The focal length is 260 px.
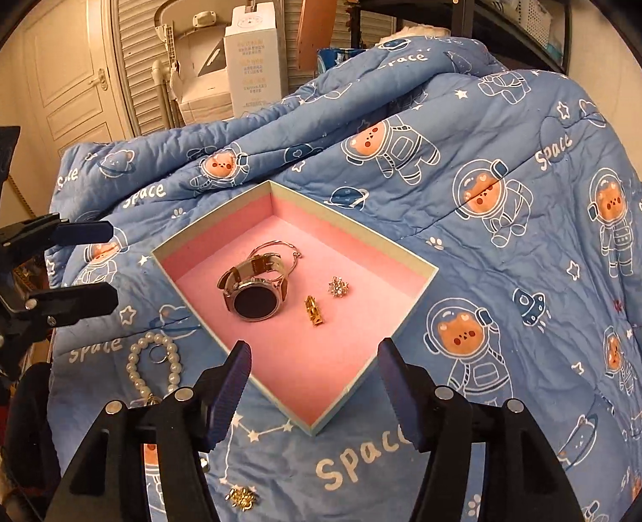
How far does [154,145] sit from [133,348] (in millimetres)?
267

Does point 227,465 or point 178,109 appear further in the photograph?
point 178,109

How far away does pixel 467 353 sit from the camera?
0.183 metres

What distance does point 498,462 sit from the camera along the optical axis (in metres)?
0.041

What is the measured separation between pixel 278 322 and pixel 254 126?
0.285 m

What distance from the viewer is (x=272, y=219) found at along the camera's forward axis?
29.8 cm

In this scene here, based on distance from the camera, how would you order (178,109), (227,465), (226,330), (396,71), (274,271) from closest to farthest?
(227,465) → (226,330) → (274,271) → (396,71) → (178,109)

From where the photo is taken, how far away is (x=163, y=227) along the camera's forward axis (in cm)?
28.0

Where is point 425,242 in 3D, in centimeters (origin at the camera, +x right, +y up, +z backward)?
(11.7, 2.1, -27.4)

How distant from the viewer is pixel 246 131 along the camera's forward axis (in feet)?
1.089

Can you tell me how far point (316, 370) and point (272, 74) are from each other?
563mm

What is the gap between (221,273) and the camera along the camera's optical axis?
0.796ft

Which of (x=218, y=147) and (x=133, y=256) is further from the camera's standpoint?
(x=218, y=147)

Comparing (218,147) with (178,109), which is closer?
(218,147)

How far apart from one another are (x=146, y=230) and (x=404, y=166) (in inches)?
12.58

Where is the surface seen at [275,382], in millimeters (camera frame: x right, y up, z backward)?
(-33, -89, -173)

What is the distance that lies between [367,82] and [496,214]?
226 millimetres

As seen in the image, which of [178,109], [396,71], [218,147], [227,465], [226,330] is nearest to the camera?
[227,465]

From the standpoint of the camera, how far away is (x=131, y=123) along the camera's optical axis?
98.8 cm

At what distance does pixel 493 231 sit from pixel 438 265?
0.085 m

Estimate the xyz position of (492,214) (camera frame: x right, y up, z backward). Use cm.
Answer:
(19.3, 5.5, -24.2)

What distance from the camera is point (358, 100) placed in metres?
0.280

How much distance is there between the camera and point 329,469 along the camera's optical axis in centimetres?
12.9
